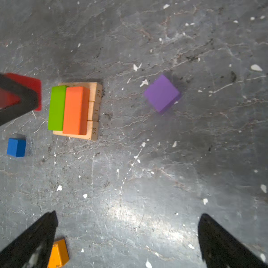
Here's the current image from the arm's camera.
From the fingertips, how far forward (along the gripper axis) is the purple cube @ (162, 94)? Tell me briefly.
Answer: 0.102 m from the fingertips.
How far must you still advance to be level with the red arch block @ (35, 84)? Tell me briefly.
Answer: 0.092 m forward.
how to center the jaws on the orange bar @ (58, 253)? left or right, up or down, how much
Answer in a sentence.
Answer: 0.096 m left and 0.152 m down should do it.
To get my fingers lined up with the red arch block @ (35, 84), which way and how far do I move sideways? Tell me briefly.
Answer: 0.088 m left, roughly.
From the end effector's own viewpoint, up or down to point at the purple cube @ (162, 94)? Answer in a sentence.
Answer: I'd say up.
